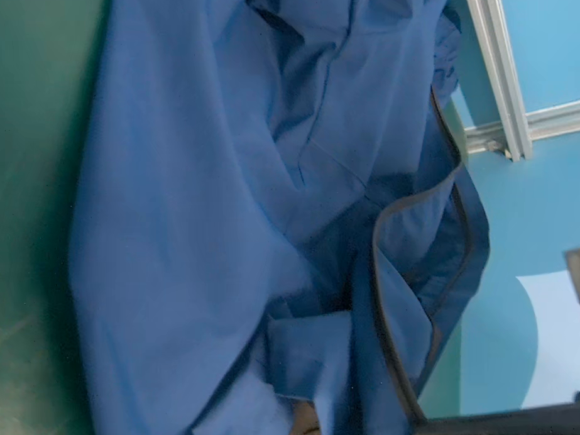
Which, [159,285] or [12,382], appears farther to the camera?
[159,285]

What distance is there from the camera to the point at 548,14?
67.4cm

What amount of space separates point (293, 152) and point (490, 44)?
0.500 meters

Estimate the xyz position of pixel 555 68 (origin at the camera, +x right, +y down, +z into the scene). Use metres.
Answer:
(0.389, -0.203, 0.752)

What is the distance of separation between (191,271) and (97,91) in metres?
0.081

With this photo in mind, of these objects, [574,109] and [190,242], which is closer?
[190,242]

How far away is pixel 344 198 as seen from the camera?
0.318 meters

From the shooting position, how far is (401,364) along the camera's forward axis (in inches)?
9.17

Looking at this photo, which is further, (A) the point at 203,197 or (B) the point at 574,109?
(B) the point at 574,109

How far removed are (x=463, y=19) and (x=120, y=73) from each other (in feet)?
1.937

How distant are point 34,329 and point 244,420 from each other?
4.44 inches

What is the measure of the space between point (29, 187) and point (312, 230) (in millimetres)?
192

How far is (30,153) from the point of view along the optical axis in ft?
0.504

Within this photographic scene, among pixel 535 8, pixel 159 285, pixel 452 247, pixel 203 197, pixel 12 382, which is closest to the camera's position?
pixel 12 382

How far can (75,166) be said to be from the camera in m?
0.169

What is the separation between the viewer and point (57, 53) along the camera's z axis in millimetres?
169

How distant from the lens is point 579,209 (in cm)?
77.2

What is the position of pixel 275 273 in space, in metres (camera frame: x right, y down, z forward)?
(-0.010, 0.032, 0.246)

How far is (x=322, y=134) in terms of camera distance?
29.4cm

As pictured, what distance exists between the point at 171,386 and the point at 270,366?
7.0cm

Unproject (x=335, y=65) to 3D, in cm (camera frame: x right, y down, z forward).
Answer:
(2.4, -8.3, 27.7)

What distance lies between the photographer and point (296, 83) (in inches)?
10.87

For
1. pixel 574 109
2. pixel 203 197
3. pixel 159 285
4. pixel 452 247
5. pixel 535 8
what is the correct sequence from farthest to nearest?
pixel 574 109 → pixel 535 8 → pixel 452 247 → pixel 203 197 → pixel 159 285
